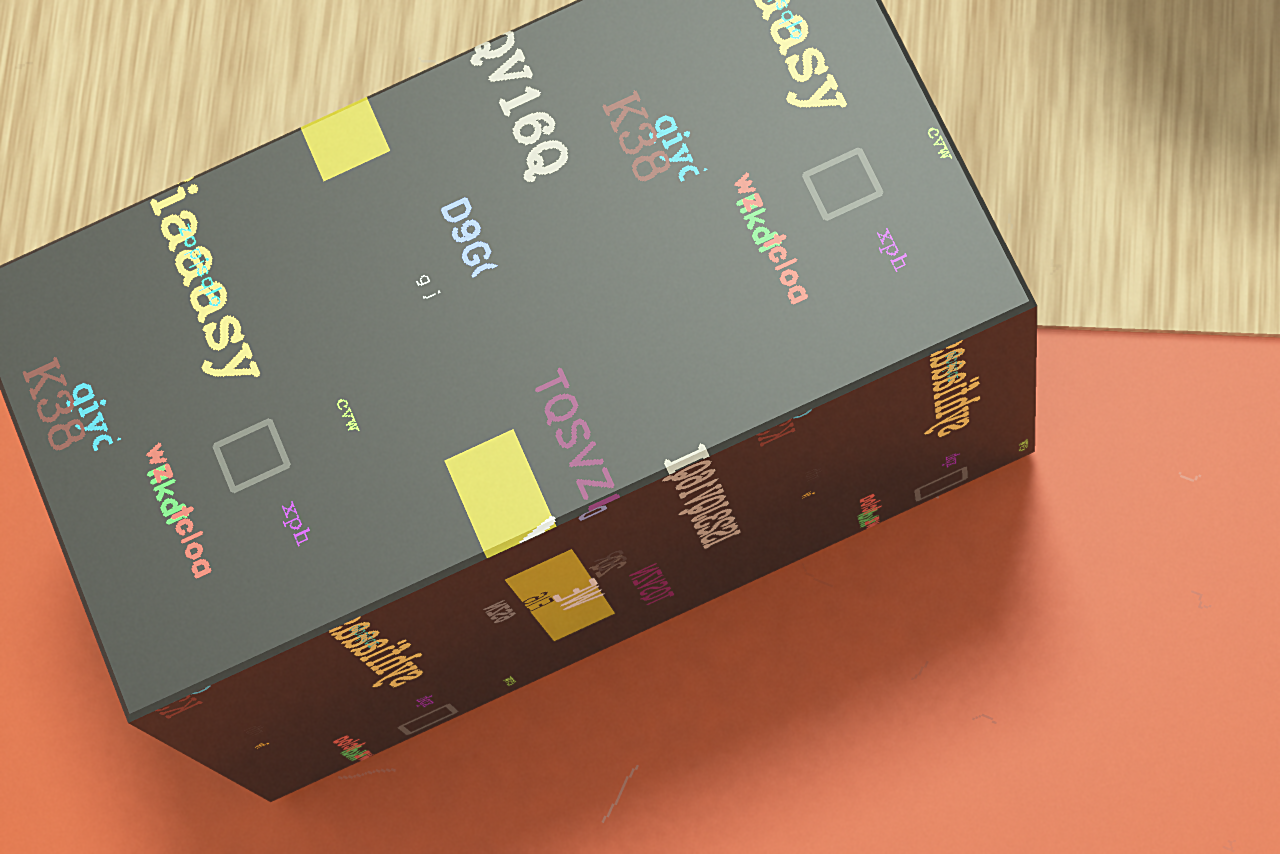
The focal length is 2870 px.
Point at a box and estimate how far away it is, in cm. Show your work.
Pixel: (509, 369)
Endpoints: (67, 564), (960, 155)
Apparent size = √((960 - 67)² + (564 - 155)²) = 982 px
Real size ≈ 12.9 cm
Distance from the camera = focal length · real size / apparent size = 2870 · 12.9 / 982 = 37.7 cm
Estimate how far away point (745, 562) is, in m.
0.428
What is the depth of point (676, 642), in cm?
44.2
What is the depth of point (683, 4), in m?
0.386
